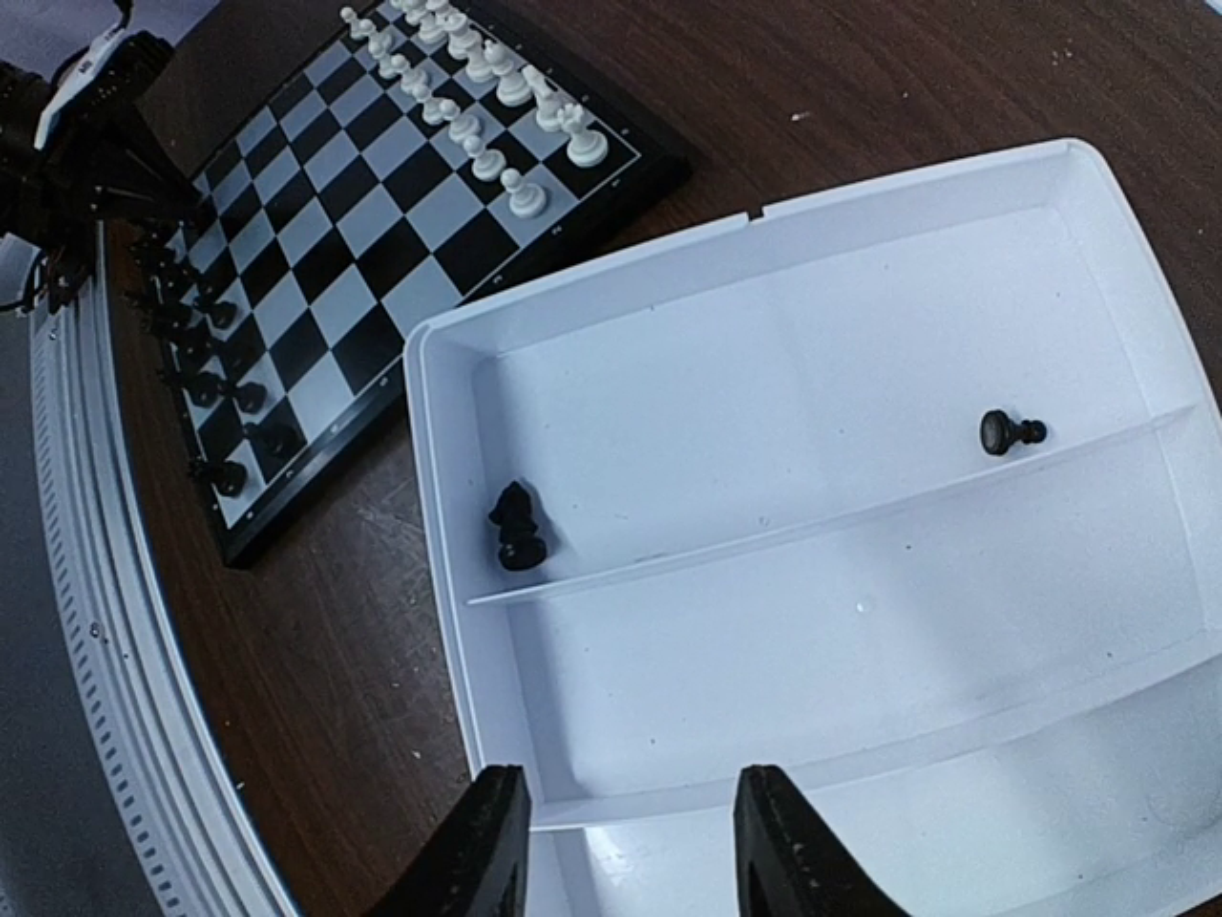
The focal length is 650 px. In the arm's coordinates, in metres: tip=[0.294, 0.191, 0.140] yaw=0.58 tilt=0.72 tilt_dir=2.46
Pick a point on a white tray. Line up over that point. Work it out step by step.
White tray: at (799, 577)
Where the gripper would land: (723, 704)
Error right in the image ≈ 0.028 m
Error up in the image ≈ 0.043 m
Image right, in the arm's axes = (cos(yaw), sin(yaw)) = (cos(0.58), sin(0.58)) = (0.836, 0.548)
Image up, in the arm's axes = (-sin(yaw), cos(yaw)) = (-0.548, 0.836)
Move = error right × image right + error up × image up = 0.028 × (0.836, 0.548) + 0.043 × (-0.548, 0.836) = (0.000, 0.051) m
Goal = tip + move = (0.294, 0.191) + (0.000, 0.051) = (0.294, 0.242) m
Length of the move = √(0.000² + 0.051²) = 0.051 m
Lined up before moving (within 0.02 m)? 0.051 ≥ 0.02, so no
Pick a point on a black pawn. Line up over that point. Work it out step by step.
Black pawn: at (999, 430)
Where the gripper would land: (723, 704)
Error right in the image ≈ 0.101 m
Error up in the image ≈ 0.085 m
Image right, in the arm's axes = (cos(yaw), sin(yaw)) = (cos(0.58), sin(0.58)) = (0.836, 0.548)
Image up, in the arm's axes = (-sin(yaw), cos(yaw)) = (-0.548, 0.836)
Move = error right × image right + error up × image up = 0.101 × (0.836, 0.548) + 0.085 × (-0.548, 0.836) = (0.038, 0.126) m
Goal = tip + move = (0.294, 0.191) + (0.038, 0.126) = (0.332, 0.317) m
Length of the move = √(0.038² + 0.126²) = 0.132 m
Lined up before moving (within 0.02 m)? 0.132 ≥ 0.02, so no
